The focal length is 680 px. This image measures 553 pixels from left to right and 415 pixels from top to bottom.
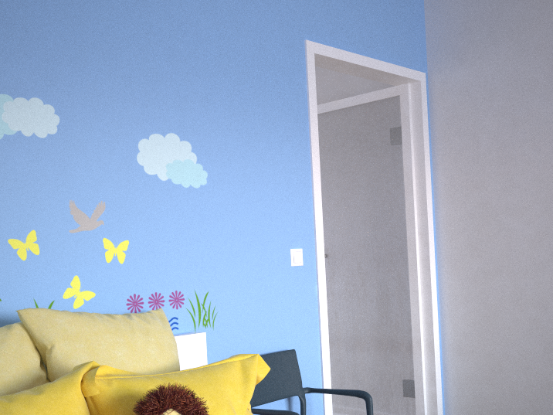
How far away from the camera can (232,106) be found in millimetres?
2992

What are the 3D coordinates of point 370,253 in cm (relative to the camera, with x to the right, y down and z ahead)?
(58, 28, 422)

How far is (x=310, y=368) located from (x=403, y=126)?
5.35ft

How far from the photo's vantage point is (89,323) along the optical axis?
2085mm

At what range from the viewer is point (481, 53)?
3.88 m

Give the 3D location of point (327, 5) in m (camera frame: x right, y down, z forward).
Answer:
(0.25, -1.01, 3.51)

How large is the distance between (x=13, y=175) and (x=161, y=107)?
0.68m

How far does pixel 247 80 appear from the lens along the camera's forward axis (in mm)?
3070

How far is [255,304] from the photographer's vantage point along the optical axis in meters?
2.98

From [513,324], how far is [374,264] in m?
0.90

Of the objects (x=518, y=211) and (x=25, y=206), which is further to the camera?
(x=518, y=211)

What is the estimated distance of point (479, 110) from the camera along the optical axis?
388 centimetres

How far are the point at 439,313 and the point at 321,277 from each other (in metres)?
1.07

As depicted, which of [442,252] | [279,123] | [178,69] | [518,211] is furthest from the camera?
[442,252]

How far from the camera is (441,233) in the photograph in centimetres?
402

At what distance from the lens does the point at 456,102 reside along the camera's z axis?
398cm

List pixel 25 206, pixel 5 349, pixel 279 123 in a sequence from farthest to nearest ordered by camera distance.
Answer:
pixel 279 123
pixel 25 206
pixel 5 349

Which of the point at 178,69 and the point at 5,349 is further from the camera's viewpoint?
the point at 178,69

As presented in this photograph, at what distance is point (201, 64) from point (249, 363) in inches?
52.7

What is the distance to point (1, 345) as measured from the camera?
75.3 inches

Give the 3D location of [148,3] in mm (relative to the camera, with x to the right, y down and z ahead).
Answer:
(-499, -792, 2731)

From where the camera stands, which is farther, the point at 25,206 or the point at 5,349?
the point at 25,206

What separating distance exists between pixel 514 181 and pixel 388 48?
39.3 inches
